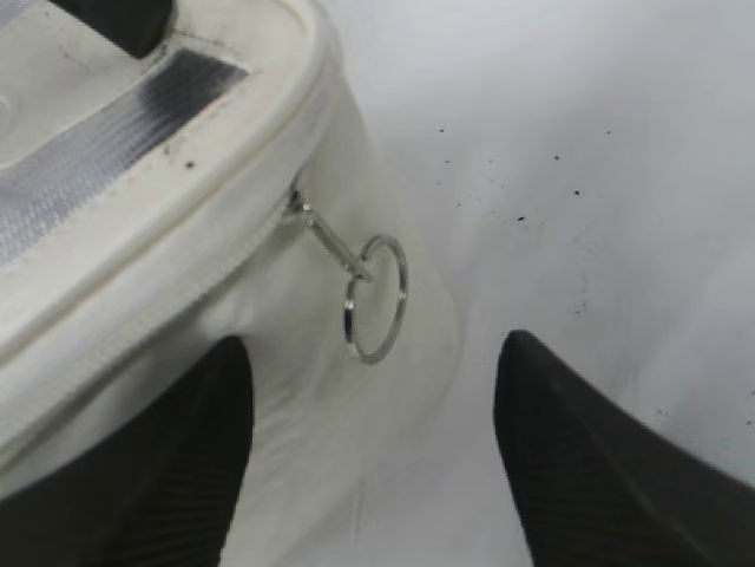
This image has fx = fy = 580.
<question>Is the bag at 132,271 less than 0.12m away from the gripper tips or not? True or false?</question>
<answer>True</answer>
